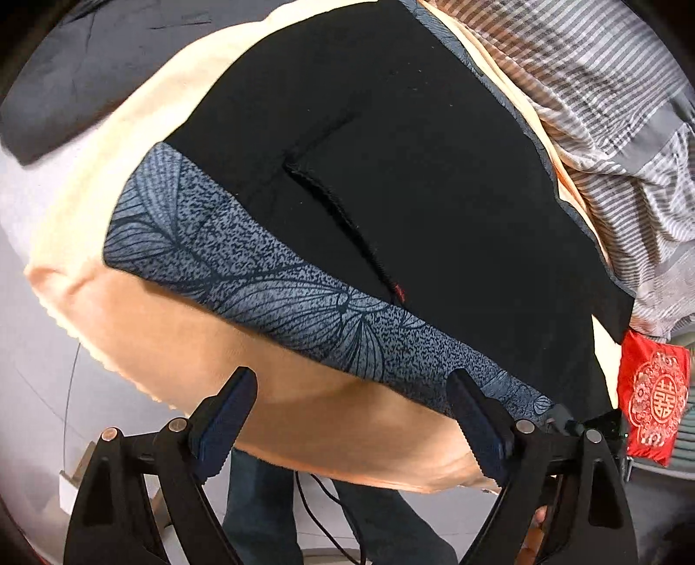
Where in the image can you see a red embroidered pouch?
(656,400)

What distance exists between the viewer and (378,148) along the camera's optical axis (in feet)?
0.372

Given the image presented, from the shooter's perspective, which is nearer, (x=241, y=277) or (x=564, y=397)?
(x=241, y=277)

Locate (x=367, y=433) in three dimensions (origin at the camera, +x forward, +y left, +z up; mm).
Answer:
(152, -12, -88)

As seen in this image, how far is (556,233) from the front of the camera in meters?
0.230

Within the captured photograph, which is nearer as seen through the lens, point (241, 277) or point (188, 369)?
point (241, 277)

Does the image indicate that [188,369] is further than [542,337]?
No

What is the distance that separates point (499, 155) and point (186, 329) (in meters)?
0.251

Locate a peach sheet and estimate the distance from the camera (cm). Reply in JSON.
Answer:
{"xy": [304, 417], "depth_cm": 14.0}

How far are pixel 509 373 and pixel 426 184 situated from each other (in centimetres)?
14.2

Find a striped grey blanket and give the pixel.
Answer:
(608, 109)

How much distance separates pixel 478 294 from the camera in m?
0.141

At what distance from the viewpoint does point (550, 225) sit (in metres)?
0.223

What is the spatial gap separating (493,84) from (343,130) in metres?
0.252

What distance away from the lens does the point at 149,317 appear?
10.7 cm

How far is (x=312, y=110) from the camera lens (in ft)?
0.326

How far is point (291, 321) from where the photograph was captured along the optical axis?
96 mm

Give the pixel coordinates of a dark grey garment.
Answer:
(87,65)

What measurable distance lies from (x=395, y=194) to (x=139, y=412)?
0.702m

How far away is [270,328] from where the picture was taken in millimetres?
95

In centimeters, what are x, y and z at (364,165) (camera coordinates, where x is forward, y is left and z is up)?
(11.0, -0.7, 5.7)
